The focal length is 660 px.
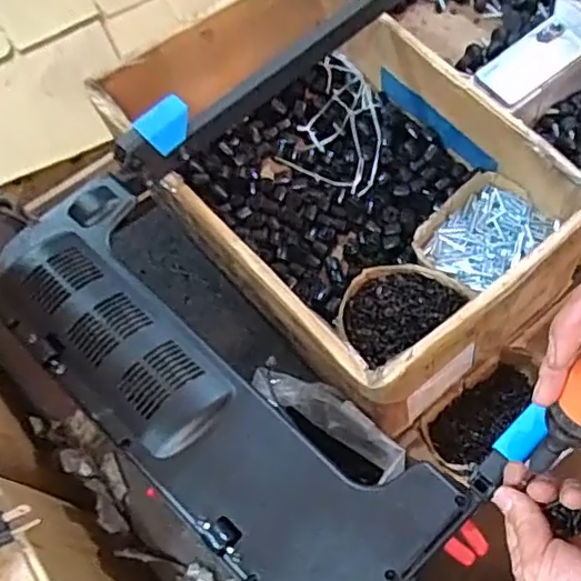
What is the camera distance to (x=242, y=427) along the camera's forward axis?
0.565 meters

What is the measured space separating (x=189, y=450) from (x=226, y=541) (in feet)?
0.287

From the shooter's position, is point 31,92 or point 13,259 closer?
point 13,259

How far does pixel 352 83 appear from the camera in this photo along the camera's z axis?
3.248 feet

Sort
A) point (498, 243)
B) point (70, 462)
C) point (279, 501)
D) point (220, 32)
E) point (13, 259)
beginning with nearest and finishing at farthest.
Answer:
point (279, 501) → point (70, 462) → point (13, 259) → point (498, 243) → point (220, 32)

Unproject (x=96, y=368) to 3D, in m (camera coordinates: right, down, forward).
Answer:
(-0.161, 0.071, 0.606)

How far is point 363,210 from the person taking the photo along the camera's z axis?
909 millimetres

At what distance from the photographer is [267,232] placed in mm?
922

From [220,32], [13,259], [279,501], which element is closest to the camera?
[279,501]

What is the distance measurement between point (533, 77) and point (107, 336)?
2.349 feet

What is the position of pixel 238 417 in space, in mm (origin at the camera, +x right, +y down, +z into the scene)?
(-42, 110, 571)

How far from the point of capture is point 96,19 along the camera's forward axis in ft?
7.070

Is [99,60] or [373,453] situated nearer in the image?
[373,453]

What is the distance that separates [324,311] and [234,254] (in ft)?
0.502

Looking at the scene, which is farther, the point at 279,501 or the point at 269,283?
the point at 269,283

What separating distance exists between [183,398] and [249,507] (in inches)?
4.59

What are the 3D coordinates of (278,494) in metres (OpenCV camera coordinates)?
(-0.009, 0.166, 0.526)

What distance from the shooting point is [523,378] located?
2.540 feet

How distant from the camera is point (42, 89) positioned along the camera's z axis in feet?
6.537

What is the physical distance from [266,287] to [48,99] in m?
1.478

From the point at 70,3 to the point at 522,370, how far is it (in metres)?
1.926

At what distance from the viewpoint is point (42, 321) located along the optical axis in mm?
641

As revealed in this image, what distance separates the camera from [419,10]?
111.3 cm
